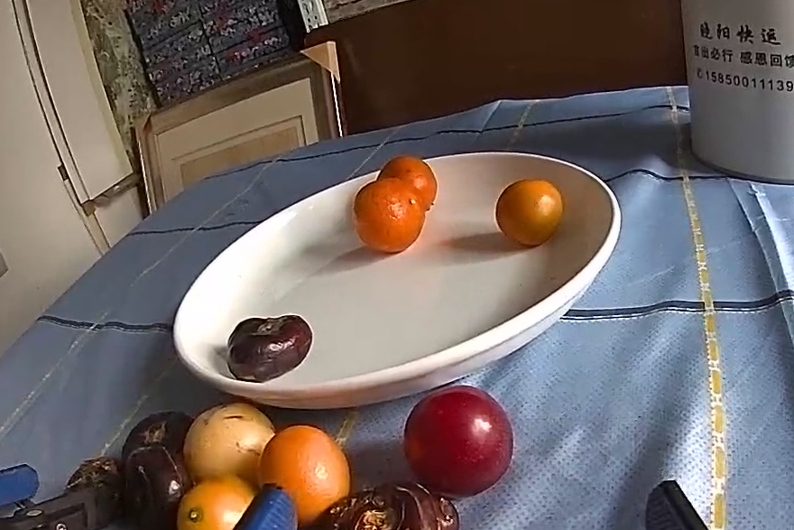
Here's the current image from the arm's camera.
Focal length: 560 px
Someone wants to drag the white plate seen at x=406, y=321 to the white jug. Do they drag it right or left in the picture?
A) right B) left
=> A
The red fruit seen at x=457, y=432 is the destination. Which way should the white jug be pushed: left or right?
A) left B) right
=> A
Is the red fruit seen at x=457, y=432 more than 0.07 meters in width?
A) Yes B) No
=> B
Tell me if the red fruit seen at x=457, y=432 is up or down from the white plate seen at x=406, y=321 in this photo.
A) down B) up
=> A
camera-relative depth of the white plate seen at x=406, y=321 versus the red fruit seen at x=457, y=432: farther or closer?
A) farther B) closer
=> A
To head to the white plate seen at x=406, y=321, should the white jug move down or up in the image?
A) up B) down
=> B
